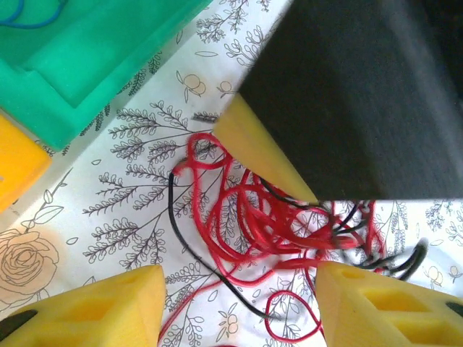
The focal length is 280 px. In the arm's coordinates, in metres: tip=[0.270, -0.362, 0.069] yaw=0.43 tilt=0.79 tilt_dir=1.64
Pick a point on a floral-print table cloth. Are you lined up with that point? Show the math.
Floral-print table cloth: pixel (90, 223)
Where the gripper would land, going straight down: (204, 269)
Offset right in the picture ≈ -0.055 m
Offset up in the picture ≈ 0.022 m
Picture right, in the arm's axes = (cos(yaw), sin(yaw)) = (cos(0.43), sin(0.43)) = (0.909, 0.417)
Picture up, in the arm's axes = (-sin(yaw), cos(yaw)) = (-0.417, 0.909)
Move = offset right × picture right + offset up × picture up = -0.055 × (0.909, 0.417) + 0.022 × (-0.417, 0.909) = (-0.059, -0.003) m
Target = tip + move = (0.270, -0.362) + (-0.059, -0.003) = (0.211, -0.365) m
Length of the move = √((-0.059)² + (-0.003)²) = 0.059 m
Lined up (within 0.02 m)? 0.059 ≥ 0.02, so no
